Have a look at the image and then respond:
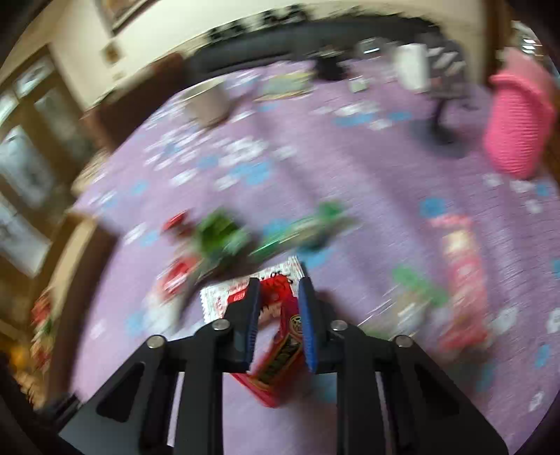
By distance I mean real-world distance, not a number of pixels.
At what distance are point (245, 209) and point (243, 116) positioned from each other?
182 mm

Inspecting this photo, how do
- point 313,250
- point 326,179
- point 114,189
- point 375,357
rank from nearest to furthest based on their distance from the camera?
point 375,357 < point 313,250 < point 326,179 < point 114,189

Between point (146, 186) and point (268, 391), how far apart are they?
288mm

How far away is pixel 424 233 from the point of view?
131 millimetres

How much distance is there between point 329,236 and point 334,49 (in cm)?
36.2

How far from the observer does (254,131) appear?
25.0 centimetres

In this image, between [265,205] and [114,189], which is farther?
[114,189]

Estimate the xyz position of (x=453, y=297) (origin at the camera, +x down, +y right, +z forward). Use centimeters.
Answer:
(4.0, 10.7, 9.4)

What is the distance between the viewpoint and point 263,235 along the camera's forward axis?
0.168 meters

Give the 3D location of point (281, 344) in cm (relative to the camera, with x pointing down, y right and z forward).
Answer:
(6.1, 0.2, 10.5)

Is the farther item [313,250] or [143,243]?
[143,243]

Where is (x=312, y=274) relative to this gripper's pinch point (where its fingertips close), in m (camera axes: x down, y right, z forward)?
(-0.008, 0.022, 0.013)

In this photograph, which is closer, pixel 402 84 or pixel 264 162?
pixel 264 162

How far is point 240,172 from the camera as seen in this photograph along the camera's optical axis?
0.701 feet

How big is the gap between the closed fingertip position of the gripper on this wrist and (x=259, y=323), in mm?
28

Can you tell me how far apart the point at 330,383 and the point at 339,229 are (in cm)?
10.5

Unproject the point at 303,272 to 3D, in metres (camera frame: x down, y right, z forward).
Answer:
(0.028, 0.017, 0.144)

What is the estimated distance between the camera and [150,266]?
0.598 ft

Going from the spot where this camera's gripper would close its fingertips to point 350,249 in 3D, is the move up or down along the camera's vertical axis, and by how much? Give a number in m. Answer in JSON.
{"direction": "up", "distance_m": 0.024}

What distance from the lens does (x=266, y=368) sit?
9.9cm

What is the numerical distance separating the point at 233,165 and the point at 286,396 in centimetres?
21.6

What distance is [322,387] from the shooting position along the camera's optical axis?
100 millimetres

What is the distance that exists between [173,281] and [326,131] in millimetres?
217

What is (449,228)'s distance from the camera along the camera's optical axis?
12.6 centimetres

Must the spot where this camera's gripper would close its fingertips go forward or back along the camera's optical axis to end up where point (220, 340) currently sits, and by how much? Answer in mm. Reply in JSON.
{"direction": "back", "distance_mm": 58}

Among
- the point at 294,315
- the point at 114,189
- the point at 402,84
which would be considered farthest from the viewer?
the point at 114,189

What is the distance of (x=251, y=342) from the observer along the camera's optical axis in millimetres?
74
